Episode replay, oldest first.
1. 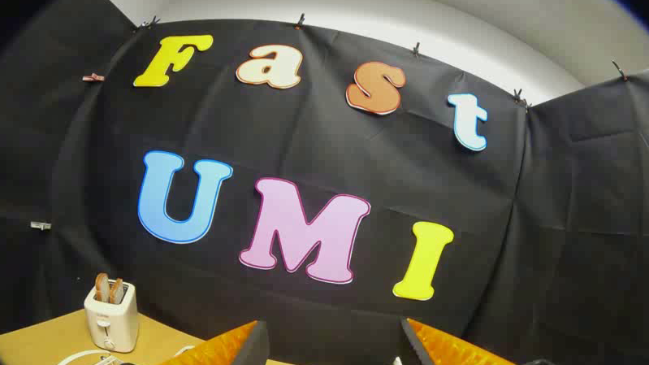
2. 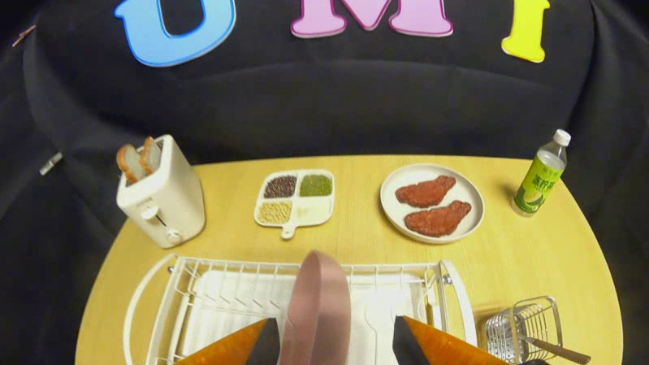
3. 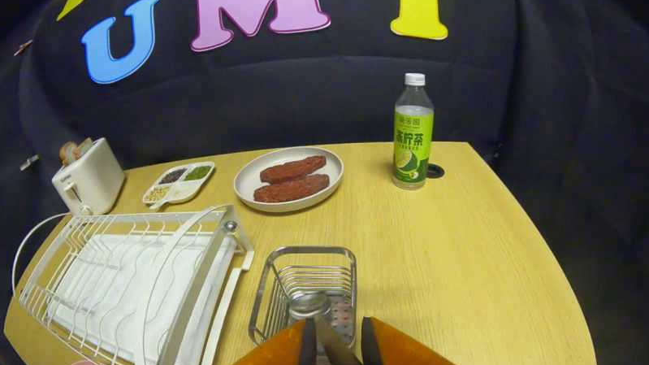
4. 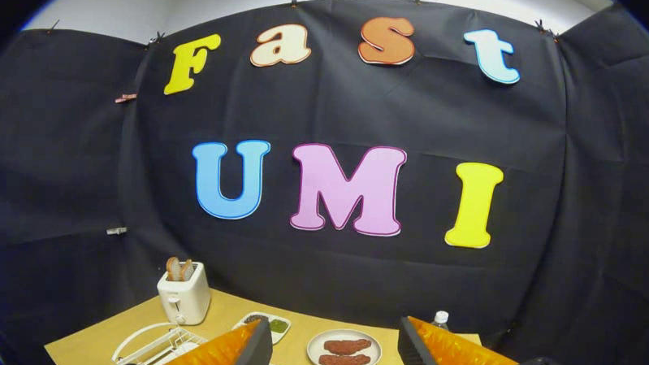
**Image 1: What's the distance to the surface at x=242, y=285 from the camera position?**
about 69.0 cm

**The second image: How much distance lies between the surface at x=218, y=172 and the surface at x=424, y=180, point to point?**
about 48.0 cm

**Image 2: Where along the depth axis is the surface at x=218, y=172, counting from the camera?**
about 63.3 cm

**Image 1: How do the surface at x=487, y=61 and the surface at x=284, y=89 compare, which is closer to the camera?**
the surface at x=284, y=89

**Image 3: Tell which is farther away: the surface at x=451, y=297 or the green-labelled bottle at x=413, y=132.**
the green-labelled bottle at x=413, y=132

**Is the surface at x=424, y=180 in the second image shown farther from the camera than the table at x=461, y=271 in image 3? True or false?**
true

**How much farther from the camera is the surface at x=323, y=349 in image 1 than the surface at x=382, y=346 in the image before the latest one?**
56.6 cm

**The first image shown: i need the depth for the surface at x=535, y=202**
about 80.6 cm

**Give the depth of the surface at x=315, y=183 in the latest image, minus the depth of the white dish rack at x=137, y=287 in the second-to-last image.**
53.5 cm

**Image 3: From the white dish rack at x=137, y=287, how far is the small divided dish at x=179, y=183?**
about 28.7 cm

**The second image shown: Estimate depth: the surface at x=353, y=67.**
about 51.2 cm

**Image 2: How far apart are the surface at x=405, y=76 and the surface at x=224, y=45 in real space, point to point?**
about 39.1 cm

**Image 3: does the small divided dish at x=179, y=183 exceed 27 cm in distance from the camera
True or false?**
true

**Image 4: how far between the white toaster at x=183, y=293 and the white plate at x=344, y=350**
about 46.9 cm

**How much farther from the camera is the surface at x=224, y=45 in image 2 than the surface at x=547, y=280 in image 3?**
25.1 cm

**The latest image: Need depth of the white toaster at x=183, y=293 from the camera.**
about 59.6 cm

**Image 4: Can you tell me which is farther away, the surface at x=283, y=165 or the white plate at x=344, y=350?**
the surface at x=283, y=165

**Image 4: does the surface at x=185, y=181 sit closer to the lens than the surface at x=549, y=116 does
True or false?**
false

